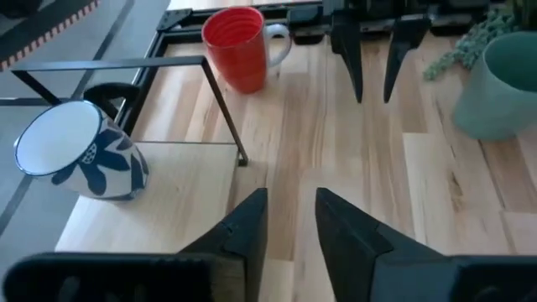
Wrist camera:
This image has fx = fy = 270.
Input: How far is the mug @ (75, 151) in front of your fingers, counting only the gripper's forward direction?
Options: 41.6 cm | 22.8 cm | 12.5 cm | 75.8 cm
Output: 12.5 cm
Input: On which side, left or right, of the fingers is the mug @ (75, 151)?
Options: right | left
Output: left
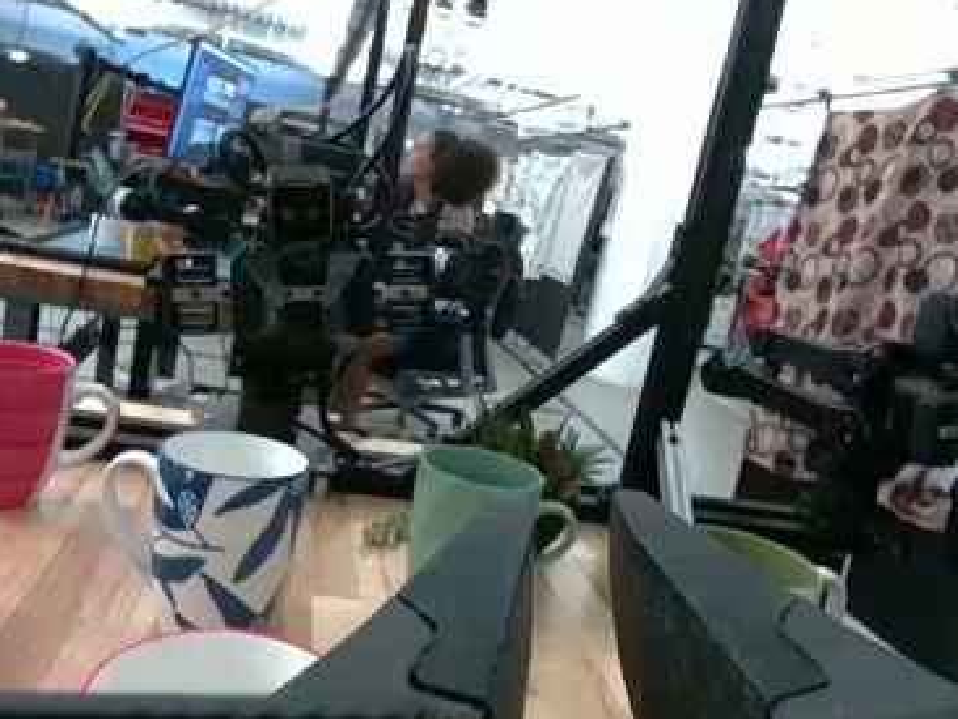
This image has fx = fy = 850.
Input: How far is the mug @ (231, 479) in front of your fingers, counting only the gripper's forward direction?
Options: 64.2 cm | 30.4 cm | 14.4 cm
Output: 30.4 cm
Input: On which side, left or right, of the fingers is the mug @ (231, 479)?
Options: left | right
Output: left
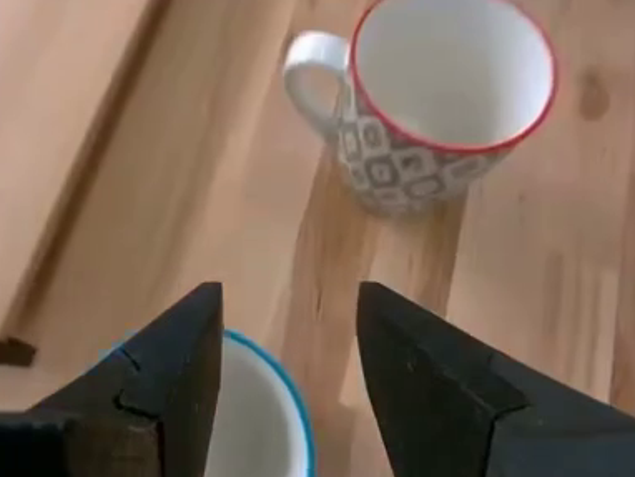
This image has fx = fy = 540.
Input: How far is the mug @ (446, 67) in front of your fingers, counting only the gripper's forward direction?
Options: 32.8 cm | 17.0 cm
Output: 17.0 cm
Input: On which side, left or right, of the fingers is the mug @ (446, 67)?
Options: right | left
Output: right
